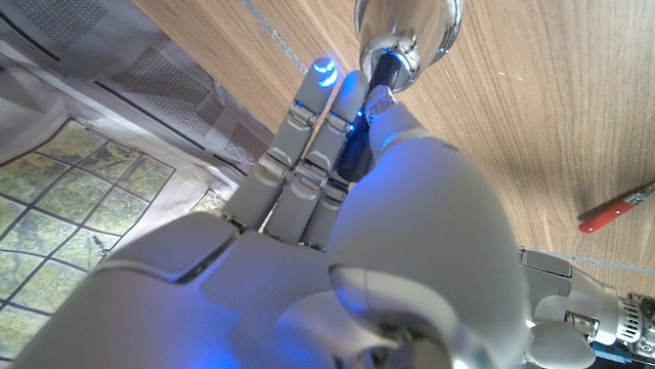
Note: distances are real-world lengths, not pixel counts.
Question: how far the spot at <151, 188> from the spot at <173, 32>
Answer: Approx. 28.3 centimetres.

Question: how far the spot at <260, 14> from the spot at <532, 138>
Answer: Approx. 39.0 centimetres.

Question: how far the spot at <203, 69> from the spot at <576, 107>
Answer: Approx. 62.9 centimetres.

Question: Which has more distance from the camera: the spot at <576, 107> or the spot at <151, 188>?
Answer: The spot at <151, 188>.

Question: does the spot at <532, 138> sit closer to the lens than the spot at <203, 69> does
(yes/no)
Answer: Yes.

